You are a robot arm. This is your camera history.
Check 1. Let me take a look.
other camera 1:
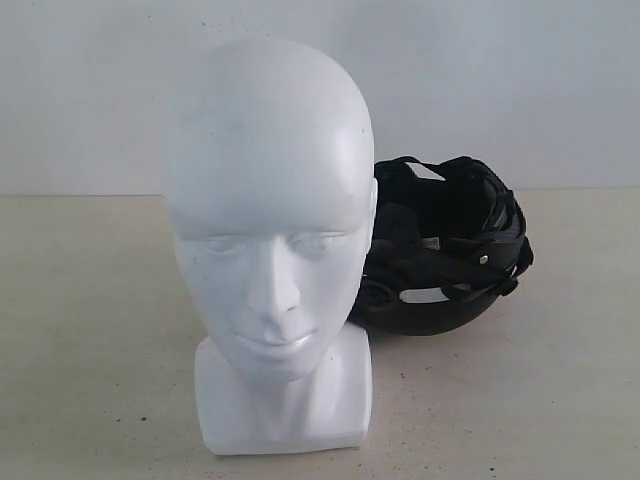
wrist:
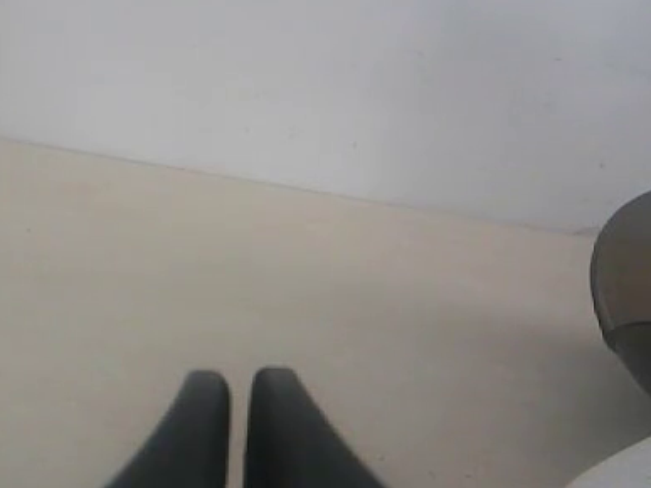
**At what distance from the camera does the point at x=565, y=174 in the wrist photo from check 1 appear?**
Around 74.3 centimeters.

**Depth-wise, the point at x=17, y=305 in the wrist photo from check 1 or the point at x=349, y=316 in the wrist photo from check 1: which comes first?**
The point at x=17, y=305 in the wrist photo from check 1.

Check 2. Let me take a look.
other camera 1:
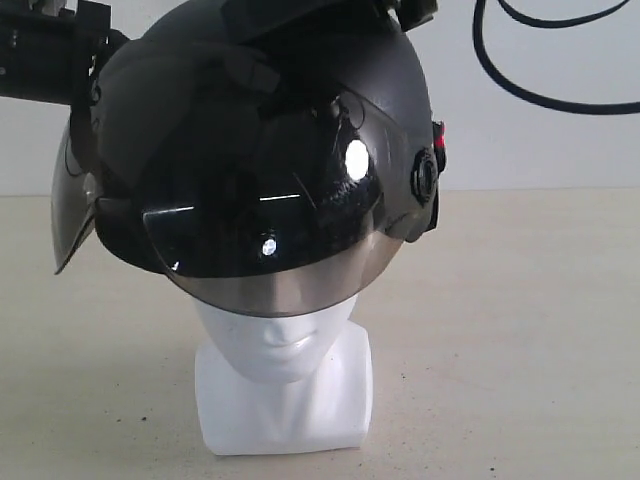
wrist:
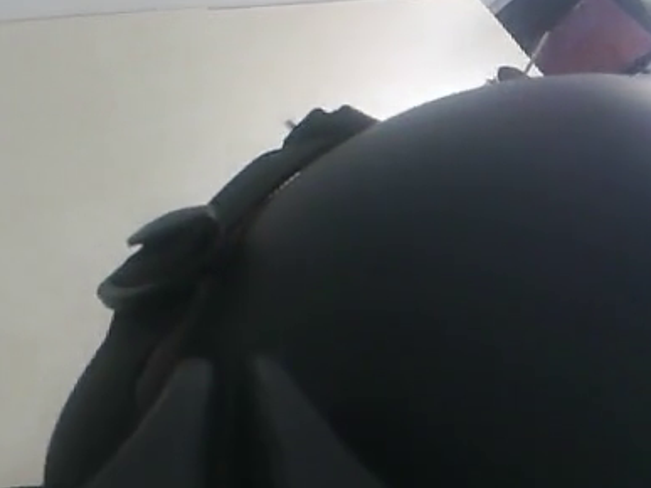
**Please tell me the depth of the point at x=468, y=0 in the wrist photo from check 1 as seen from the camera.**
Around 65.7 centimeters.

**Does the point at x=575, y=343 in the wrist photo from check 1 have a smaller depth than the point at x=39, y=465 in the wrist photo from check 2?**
No.

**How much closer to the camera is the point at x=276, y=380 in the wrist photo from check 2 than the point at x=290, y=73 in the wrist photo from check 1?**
56.0 centimeters.

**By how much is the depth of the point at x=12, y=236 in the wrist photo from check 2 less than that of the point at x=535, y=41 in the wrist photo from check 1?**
13.6 centimeters.

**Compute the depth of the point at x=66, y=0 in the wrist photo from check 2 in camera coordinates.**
Around 71.6 centimeters.

